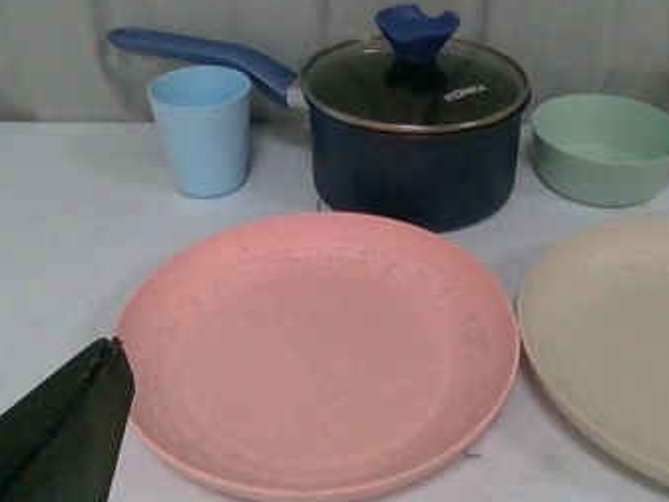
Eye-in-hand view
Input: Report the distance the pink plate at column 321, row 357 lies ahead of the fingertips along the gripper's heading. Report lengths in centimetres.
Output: Roughly 27.8 centimetres.
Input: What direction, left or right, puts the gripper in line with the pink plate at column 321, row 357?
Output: It's left for the pink plate at column 321, row 357.
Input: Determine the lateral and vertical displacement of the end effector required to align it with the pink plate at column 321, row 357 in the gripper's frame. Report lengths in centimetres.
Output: It's 3.4 centimetres to the left and 25.8 centimetres down in the gripper's frame.
